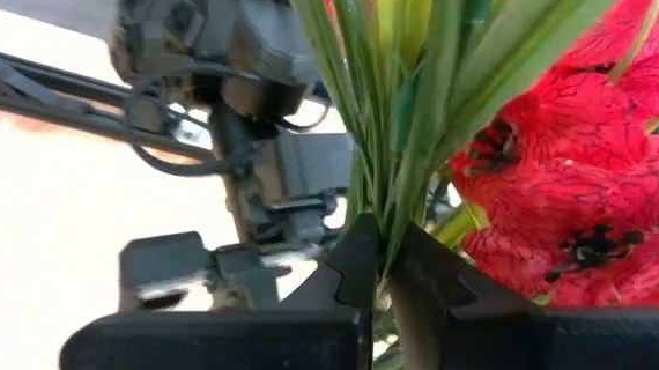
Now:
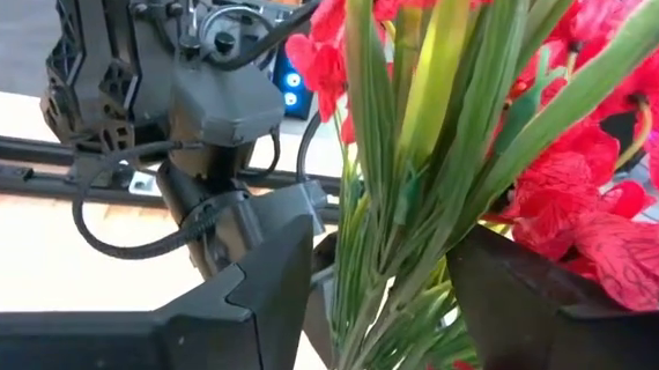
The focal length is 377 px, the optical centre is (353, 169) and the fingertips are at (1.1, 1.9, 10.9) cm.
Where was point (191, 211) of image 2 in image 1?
[234, 150]
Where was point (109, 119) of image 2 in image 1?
[170, 55]
